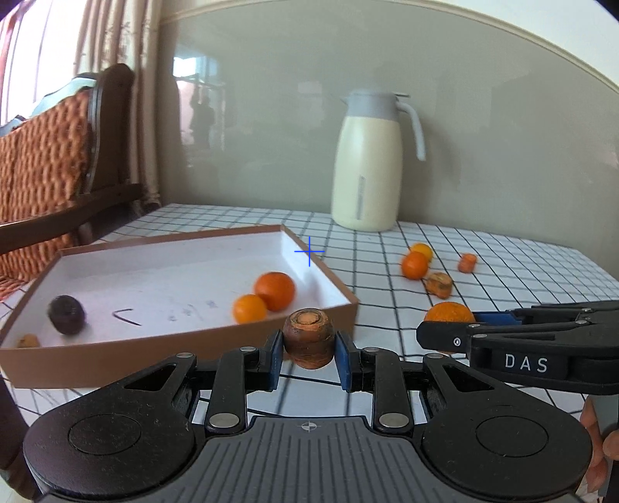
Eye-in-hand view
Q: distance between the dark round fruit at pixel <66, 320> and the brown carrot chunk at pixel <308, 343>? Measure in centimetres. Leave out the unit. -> 24.5
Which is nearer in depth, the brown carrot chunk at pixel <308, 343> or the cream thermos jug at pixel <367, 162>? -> brown carrot chunk
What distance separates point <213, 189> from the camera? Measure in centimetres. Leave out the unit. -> 69.7
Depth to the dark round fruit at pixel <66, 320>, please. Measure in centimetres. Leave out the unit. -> 20.4
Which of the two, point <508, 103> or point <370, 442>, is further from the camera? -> point <508, 103>
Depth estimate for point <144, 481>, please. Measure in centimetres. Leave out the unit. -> 3.7
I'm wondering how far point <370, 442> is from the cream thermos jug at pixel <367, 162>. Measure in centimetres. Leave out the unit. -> 49.4
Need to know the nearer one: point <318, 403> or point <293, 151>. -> point <318, 403>
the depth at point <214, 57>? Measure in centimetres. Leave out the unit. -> 55.3
